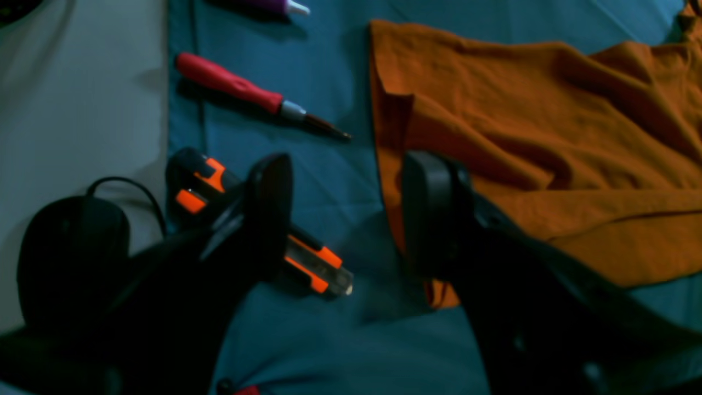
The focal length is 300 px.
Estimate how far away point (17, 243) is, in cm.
20.5
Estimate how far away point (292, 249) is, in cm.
21.8
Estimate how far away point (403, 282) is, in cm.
23.9
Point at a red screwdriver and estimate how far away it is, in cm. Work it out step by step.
Location: (203, 72)
Opposite edges: (175, 60), (351, 135)
Apparent span = √((351 − 175)² + (135 − 60)²) = 191 px
Actual span ≈ 14.3 cm
Depth = focal length × actual span / apparent span = 300 × 14.3 / 191 = 22.5 cm
